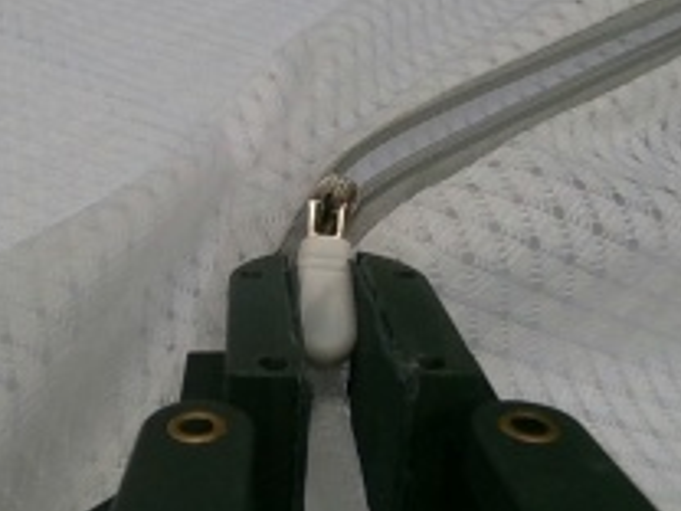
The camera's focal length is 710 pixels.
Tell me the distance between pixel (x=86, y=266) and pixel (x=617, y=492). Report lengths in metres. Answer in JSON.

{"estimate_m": 0.089}

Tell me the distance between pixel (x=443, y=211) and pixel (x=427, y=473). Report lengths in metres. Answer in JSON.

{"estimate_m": 0.068}

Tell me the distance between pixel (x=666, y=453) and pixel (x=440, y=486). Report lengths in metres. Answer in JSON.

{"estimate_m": 0.093}

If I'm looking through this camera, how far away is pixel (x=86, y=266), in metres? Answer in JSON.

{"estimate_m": 0.118}

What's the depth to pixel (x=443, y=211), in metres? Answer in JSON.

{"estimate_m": 0.136}

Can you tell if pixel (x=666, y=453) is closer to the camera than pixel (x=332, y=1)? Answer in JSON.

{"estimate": true}

